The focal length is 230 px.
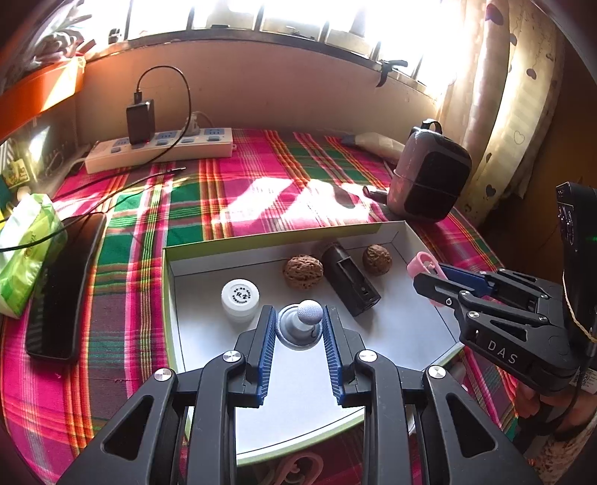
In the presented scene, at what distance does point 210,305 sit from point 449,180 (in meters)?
0.319

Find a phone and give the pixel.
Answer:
(63,287)

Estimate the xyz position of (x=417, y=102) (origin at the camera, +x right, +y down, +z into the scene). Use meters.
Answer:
(0.327, -0.417, 0.470)

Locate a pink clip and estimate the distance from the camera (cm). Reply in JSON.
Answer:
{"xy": [423, 266], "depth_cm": 16.4}

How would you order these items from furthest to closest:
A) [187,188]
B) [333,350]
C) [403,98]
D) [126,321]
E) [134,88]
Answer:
[403,98] → [134,88] → [187,188] → [126,321] → [333,350]

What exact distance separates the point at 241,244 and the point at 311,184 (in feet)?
0.556

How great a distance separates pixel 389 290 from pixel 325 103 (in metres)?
0.438

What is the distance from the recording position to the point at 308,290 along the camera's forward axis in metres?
0.192

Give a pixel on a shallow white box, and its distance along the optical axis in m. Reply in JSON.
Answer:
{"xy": [208, 335], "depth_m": 0.147}

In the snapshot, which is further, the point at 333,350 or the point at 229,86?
the point at 229,86

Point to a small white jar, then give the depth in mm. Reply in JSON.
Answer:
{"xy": [239, 300], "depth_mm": 151}

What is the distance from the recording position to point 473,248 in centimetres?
32.0

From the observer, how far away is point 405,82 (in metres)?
0.425

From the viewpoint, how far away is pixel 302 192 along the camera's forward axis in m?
0.290

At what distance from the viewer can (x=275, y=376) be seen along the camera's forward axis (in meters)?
0.139

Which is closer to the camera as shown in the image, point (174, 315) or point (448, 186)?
point (174, 315)

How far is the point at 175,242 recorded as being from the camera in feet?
0.633

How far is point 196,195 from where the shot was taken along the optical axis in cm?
24.3

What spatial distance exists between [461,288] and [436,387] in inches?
4.19

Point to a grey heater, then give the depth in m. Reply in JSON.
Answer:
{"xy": [429, 179], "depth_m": 0.253}

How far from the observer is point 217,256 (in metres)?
0.173

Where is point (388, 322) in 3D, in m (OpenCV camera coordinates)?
(0.080, 0.061, 0.187)
